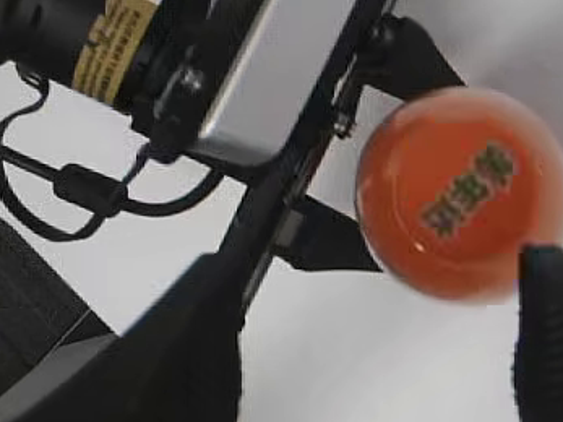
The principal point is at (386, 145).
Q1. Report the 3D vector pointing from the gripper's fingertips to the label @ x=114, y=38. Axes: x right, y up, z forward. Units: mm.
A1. (-88, 60, 141)

